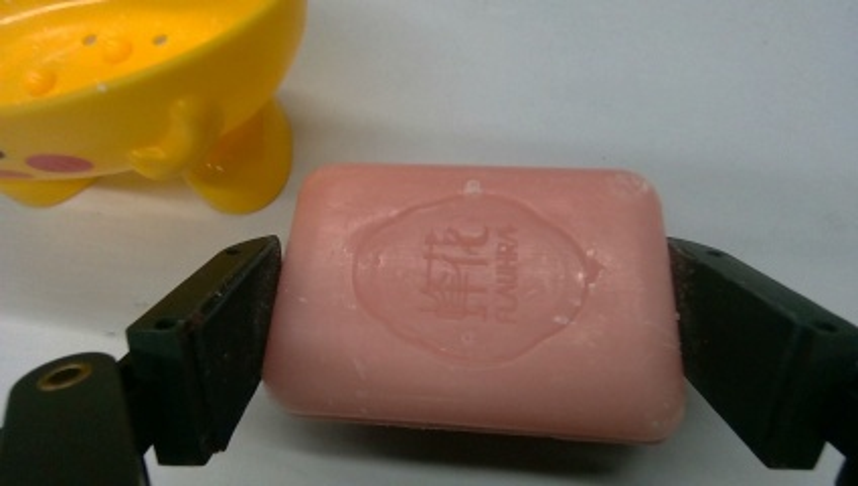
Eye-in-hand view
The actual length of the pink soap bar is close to 7 centimetres.
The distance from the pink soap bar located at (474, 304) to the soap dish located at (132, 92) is 7 centimetres.
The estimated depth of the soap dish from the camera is 7 centimetres.
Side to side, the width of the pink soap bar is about 5 centimetres.
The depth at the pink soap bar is 8 centimetres.
